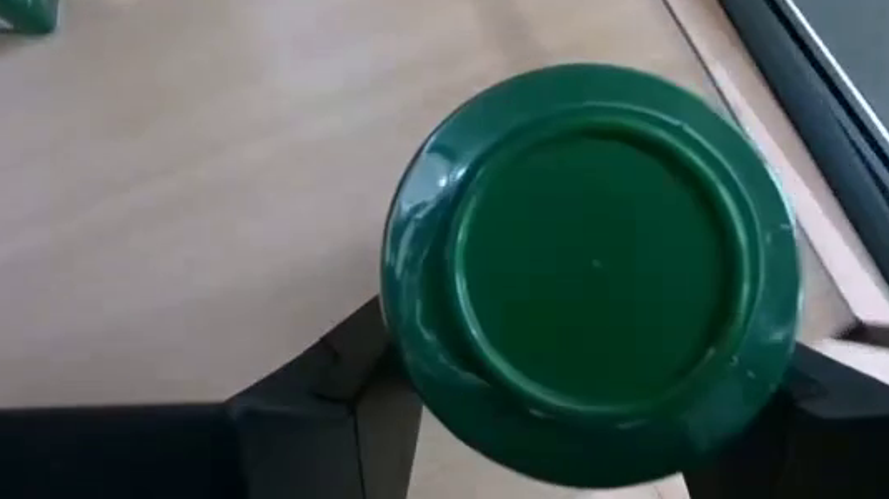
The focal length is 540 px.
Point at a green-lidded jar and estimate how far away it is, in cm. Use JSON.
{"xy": [590, 275], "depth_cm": 6.1}
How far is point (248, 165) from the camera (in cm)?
15.9
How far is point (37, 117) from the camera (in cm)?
15.6
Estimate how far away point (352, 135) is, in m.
0.16
